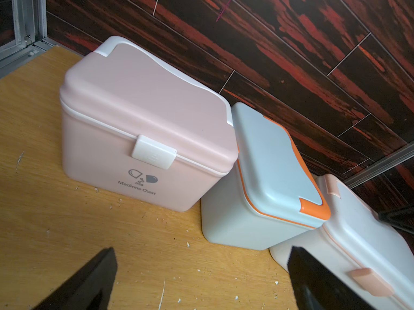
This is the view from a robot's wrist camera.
How much distance lies between pixel <198, 161> and the white latch @ <153, 155>, point to point?
A) 5.4 cm
B) 9.4 cm
C) 16.4 cm
D) 3.1 cm
Answer: A
What's the range from the camera to the white latch @ <153, 155>?
A) 84.2 cm
B) 41.8 cm
C) 20.8 cm
Answer: C
Looking at this photo, what's the depth of pixel <2, 301>?
A) 10.1 cm
B) 16.4 cm
Answer: B
Which sits further from the lens, pixel <19, 4> or pixel <241, 139>?
A) pixel <241, 139>
B) pixel <19, 4>
Answer: B
Which has the larger depth value, pixel <282, 286> or pixel <228, 204>?
A) pixel <282, 286>
B) pixel <228, 204>
Answer: A
Say the depth of pixel <198, 161>.
A) 47.6 cm
B) 100.0 cm
C) 210.0 cm
D) 22.7 cm
Answer: D
From this vantage point, how far off is pixel <45, 51>?
A) 82.3 cm
B) 18.5 cm
C) 8.8 cm
D) 39.1 cm
Answer: D
